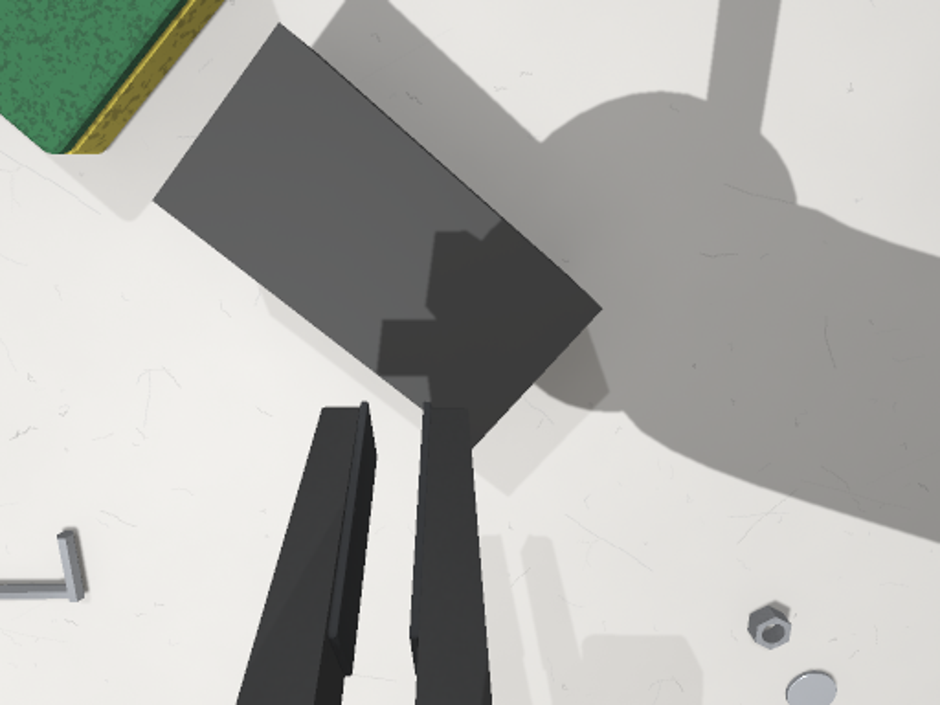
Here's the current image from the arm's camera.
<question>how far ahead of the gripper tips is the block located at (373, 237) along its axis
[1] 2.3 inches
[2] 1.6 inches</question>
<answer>[1] 2.3 inches</answer>
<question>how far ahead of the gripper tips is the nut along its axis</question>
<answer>0.8 inches</answer>
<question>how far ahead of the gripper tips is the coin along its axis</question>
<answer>0.3 inches</answer>
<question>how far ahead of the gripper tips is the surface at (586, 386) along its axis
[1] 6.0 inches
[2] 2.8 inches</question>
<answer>[2] 2.8 inches</answer>
